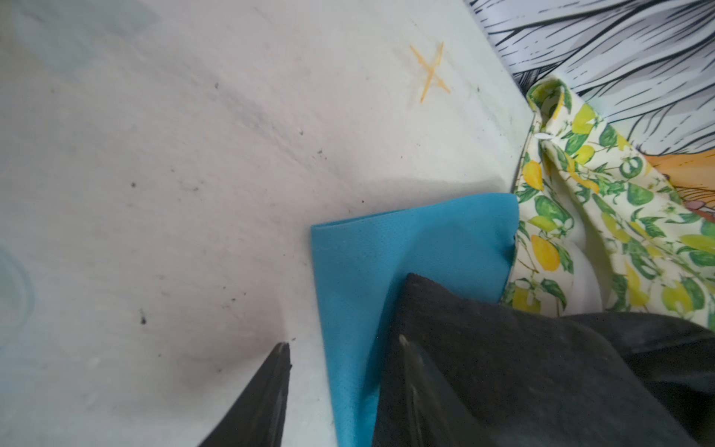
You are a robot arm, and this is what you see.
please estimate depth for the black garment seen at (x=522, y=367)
8.9 cm

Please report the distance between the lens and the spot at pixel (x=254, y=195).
9.4 cm

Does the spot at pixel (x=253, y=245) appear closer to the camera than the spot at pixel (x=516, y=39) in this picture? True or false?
true

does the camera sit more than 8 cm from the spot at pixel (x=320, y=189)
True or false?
true

